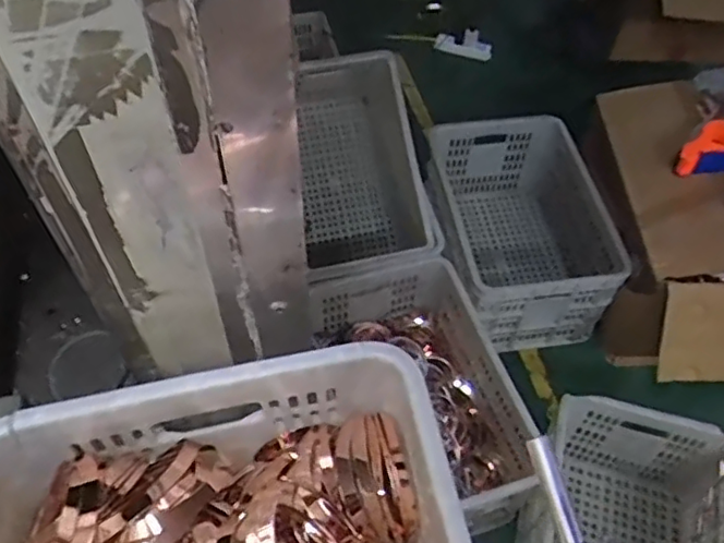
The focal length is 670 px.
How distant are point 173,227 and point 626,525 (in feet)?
4.207

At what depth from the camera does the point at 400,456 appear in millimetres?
552

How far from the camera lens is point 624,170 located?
1.458 metres

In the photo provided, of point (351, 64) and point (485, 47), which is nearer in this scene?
point (351, 64)

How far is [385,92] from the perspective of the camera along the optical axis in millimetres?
1480

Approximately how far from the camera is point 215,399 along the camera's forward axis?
541 millimetres

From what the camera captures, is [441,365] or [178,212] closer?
[178,212]

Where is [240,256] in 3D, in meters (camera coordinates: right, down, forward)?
(-0.097, -0.012, 0.532)

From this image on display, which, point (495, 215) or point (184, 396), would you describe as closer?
point (184, 396)

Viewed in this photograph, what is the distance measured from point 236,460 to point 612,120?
116.9 centimetres

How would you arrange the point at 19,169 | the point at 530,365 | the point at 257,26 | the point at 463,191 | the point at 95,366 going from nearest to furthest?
1. the point at 257,26
2. the point at 19,169
3. the point at 95,366
4. the point at 530,365
5. the point at 463,191

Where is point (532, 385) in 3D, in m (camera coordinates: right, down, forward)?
(0.412, 0.275, 1.607)

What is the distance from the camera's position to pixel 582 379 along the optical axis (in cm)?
164.3

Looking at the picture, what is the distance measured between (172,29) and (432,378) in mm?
1196

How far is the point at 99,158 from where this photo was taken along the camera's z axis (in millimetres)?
427

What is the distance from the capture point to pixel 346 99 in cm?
161.1

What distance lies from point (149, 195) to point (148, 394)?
0.534ft

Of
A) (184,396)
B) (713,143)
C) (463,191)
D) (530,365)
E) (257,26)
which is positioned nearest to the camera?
(257,26)

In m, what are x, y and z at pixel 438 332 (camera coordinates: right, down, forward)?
(0.180, 0.142, 1.558)

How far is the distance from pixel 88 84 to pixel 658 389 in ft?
4.900

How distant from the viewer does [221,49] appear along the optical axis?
0.381m

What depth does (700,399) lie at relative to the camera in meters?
1.507

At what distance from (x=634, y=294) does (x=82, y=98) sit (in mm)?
1343
